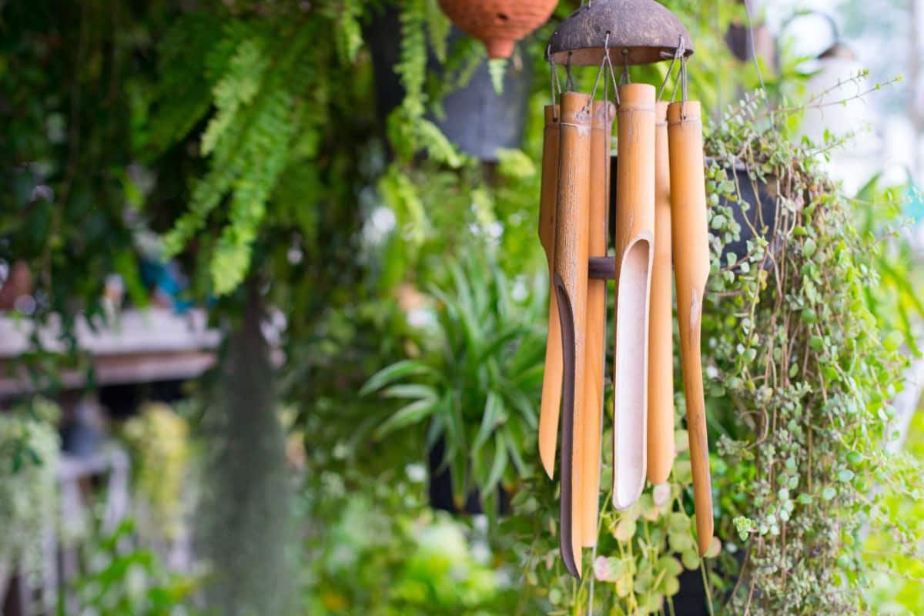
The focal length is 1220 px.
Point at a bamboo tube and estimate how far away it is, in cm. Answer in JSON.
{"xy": [572, 310], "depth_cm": 113.3}
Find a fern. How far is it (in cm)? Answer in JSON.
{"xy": [244, 145], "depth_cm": 164.9}
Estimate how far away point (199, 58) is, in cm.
175.6
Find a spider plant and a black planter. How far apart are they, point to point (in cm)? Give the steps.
Spider plant: at (474, 379), depth ≈ 174.8 cm
Black planter: at (744, 219), depth ≈ 123.4 cm
Difference across the image ≈ 32.9 cm
Depth difference = 174.8 - 123.4 = 51.4 cm
Total distance = √(difference across the image² + depth difference²) = √(32.9² + 51.4²) = 61.0 cm
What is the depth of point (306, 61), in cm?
170.3
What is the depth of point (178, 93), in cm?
178.2
